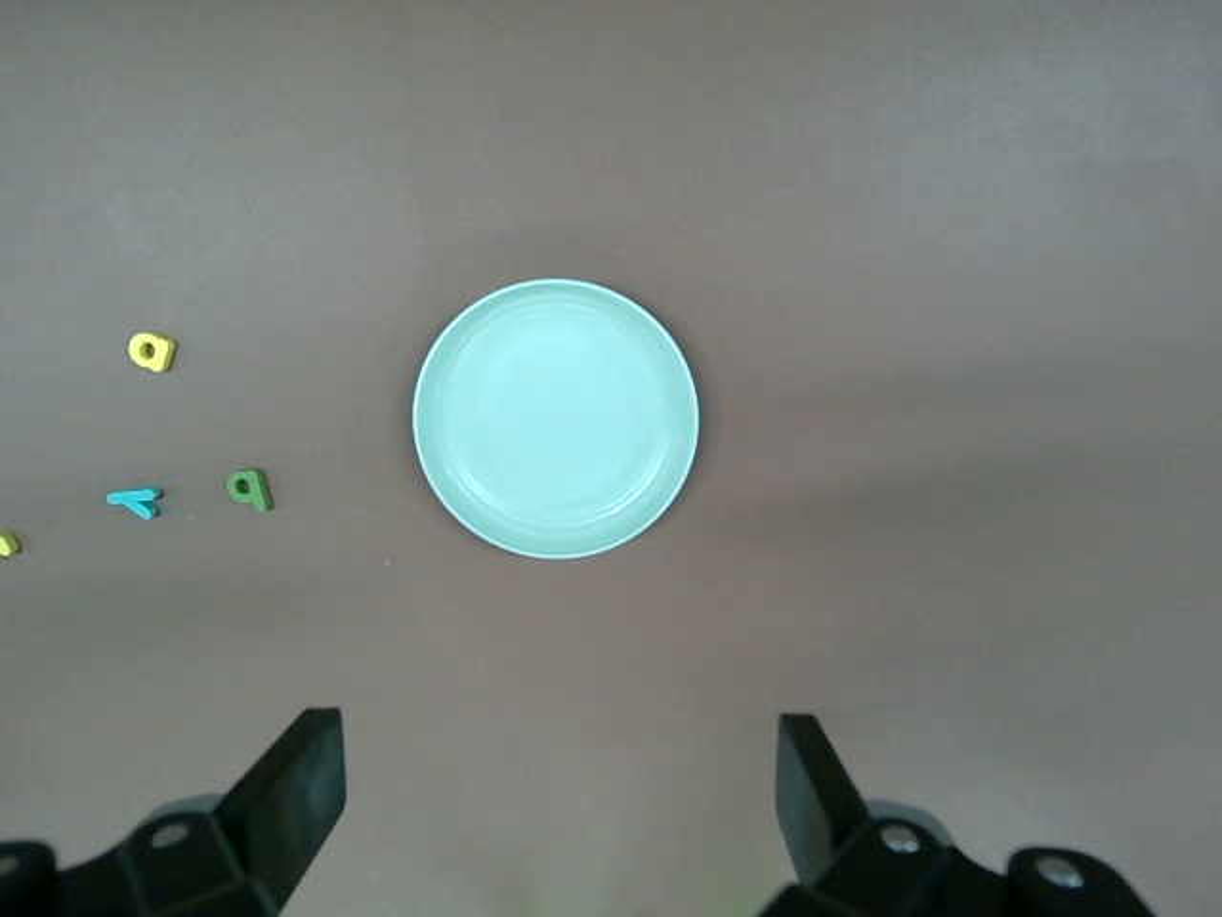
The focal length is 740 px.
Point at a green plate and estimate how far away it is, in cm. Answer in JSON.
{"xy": [556, 419], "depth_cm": 53.5}
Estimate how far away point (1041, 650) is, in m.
0.593
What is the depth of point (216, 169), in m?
0.490
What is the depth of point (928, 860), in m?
0.100
